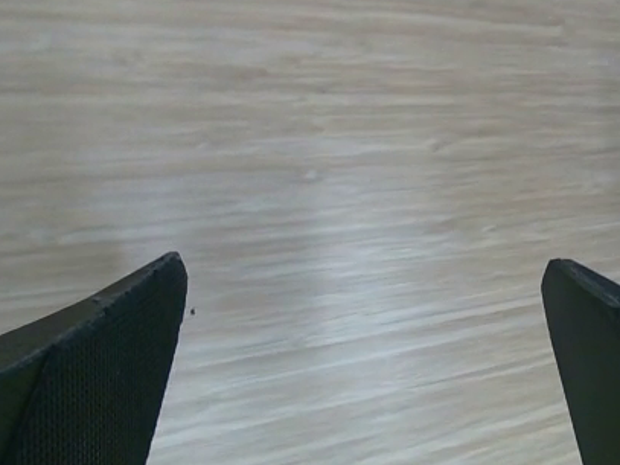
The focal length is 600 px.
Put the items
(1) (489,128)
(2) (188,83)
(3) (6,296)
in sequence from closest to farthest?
1. (3) (6,296)
2. (2) (188,83)
3. (1) (489,128)

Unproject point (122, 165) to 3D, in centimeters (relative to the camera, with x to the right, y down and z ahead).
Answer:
(-7.3, -2.7, 24.5)

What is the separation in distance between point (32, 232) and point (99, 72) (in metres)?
0.066

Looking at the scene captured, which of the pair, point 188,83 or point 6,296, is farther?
point 188,83

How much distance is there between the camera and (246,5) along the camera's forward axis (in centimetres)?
26.1

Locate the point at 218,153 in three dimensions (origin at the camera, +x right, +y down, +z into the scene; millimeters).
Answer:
(-38, -34, 257)

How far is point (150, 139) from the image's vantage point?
0.815ft

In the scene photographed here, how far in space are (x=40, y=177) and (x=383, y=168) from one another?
0.143 meters

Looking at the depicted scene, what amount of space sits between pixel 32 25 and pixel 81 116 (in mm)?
38

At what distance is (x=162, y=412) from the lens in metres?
0.249

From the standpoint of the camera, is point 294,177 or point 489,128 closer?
point 294,177

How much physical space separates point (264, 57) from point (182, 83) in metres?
0.038

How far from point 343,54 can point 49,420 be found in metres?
0.220

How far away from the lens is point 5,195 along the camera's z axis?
23.2cm

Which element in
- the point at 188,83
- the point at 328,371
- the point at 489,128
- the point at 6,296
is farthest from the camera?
the point at 489,128

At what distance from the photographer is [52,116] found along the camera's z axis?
0.237m

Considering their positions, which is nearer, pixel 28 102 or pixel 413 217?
pixel 28 102

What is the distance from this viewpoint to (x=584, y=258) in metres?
0.324

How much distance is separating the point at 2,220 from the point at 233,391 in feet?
0.362

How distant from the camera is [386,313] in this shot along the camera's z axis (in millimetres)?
283

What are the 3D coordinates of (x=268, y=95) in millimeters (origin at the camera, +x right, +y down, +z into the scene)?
(-18, -60, 264)

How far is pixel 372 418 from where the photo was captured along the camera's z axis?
28.0 cm

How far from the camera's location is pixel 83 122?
0.240m
